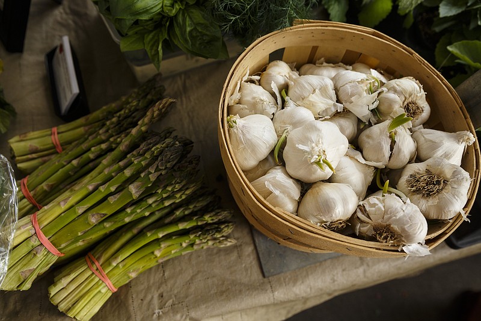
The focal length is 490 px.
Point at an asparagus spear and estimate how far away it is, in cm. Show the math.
Position in the image: (94, 175)
Edges: (13, 245), (173, 102)
Size in pixels = √((173 − 13)² + (245 − 102)²) = 215 px
True size ≈ 20.6 cm
Depth = focal length × true size ÷ size in pixels = 490 × 20.6 ÷ 215 = 46.9 cm
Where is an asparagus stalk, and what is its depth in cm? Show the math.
Position in the image: (99, 194)
Edges: (10, 256), (172, 140)
Size in pixels = √((172 − 10)² + (256 − 140)²) = 199 px
True size ≈ 18.8 cm
Depth = focal length × true size ÷ size in pixels = 490 × 18.8 ÷ 199 = 46.3 cm
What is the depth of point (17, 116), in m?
0.58
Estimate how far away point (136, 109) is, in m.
0.52
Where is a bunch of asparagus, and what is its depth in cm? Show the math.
Position in the image: (139, 252)
Edges: (52, 301), (220, 209)
Size in pixels = √((220 − 52)² + (301 − 209)²) = 192 px
True size ≈ 18.9 cm
Depth = focal length × true size ÷ size in pixels = 490 × 18.9 ÷ 192 = 48.2 cm
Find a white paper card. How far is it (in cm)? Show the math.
Position in the image: (65, 76)
Edges: (62, 37), (67, 112)
Size in pixels = √((67 − 62)² + (112 − 37)²) = 75 px
True size ≈ 8.6 cm
Depth = focal length × true size ÷ size in pixels = 490 × 8.6 ÷ 75 = 56.2 cm
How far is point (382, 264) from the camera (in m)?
0.53
